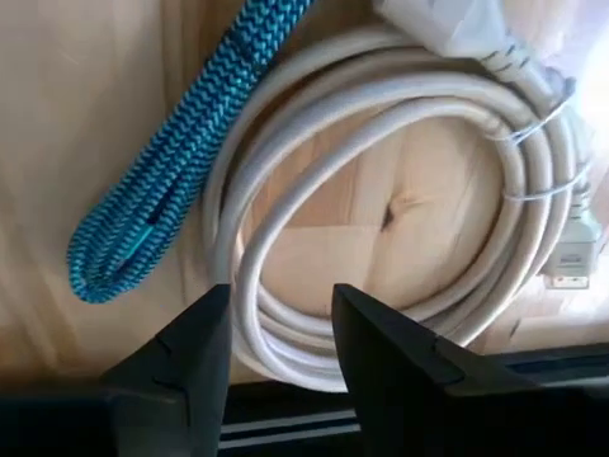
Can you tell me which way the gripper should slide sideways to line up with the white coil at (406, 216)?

right

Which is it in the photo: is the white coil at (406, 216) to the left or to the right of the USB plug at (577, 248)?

left

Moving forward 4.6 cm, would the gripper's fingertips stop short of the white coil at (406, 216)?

yes

